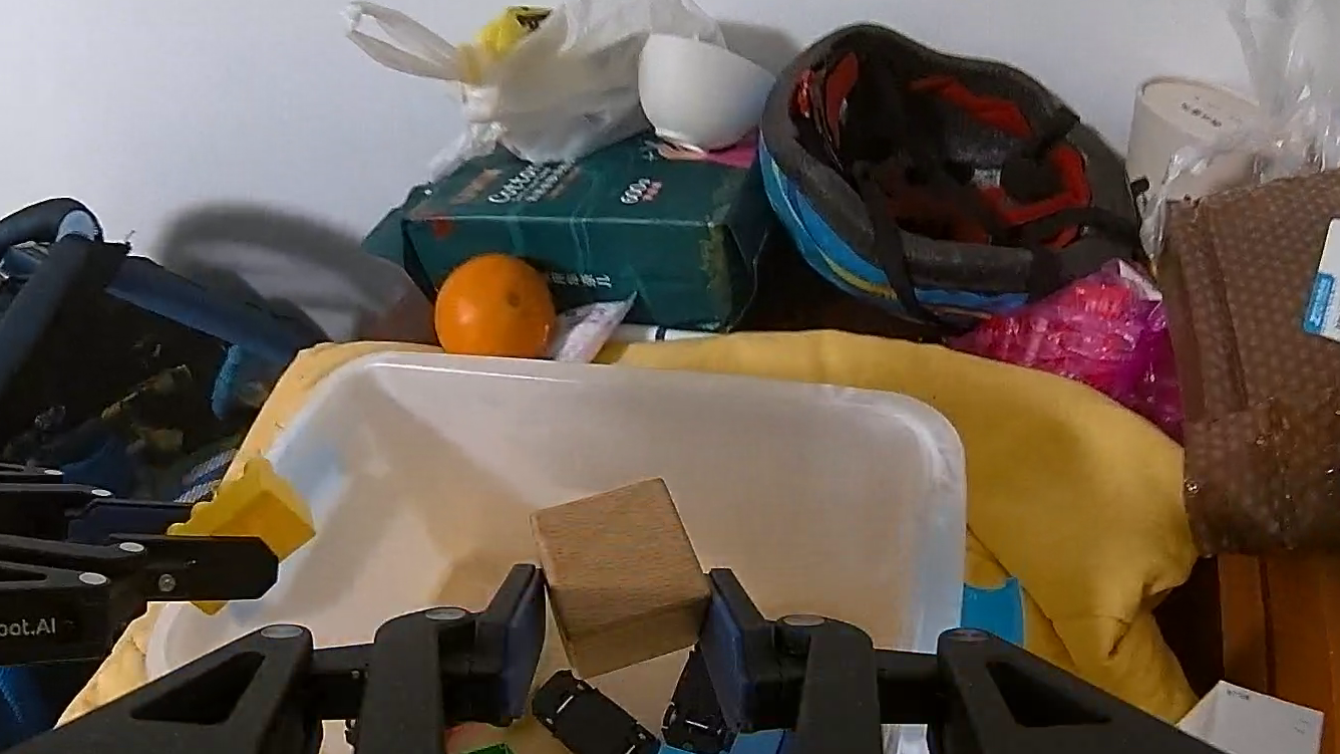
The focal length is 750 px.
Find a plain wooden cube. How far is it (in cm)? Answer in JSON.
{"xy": [622, 590], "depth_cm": 12.5}
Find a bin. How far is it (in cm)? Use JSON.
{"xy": [923, 439], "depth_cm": 23.4}
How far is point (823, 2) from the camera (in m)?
0.47
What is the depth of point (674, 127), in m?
0.49
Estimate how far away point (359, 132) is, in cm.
74.1
